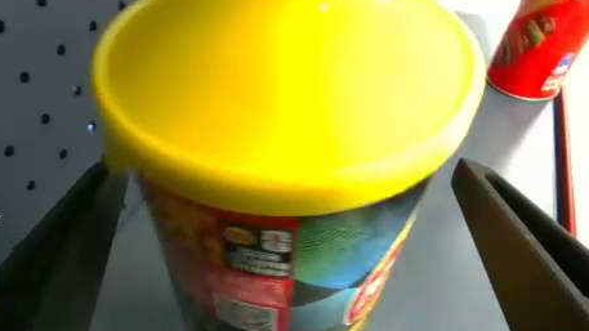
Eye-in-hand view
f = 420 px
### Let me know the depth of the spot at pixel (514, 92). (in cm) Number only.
41.5

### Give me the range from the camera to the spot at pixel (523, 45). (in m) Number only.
0.394

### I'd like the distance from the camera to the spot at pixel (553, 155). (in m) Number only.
0.361

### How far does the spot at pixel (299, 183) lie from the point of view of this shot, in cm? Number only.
6.3

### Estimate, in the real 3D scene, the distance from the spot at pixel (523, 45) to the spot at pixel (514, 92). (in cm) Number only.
4.3

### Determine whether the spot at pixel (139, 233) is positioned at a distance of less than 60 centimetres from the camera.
Yes

